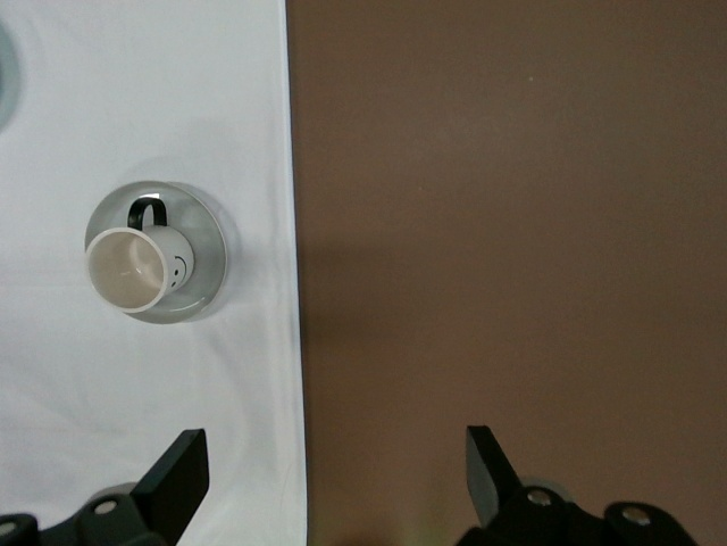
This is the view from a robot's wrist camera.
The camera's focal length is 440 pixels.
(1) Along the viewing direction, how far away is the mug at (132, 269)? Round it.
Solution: 55 cm.
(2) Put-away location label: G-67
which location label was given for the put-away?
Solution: G-67
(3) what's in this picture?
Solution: A white mug with a black handle and a smiley face lies tipped on a grey saucer on a white cloth, next to a plain brown surface, with black gripper fingers at the bottom.
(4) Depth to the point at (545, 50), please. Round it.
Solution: 49 cm.
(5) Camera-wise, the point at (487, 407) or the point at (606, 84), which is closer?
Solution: The point at (606, 84).
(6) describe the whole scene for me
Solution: The left side is a white cloth-like surface holding a grey saucer with a white, black-handled mug tipped on its side, and part of a pale round object shows at the left edge. The right side is a plain brown surface with nothing on it. Two black gripper fingers reach in from the bottom.
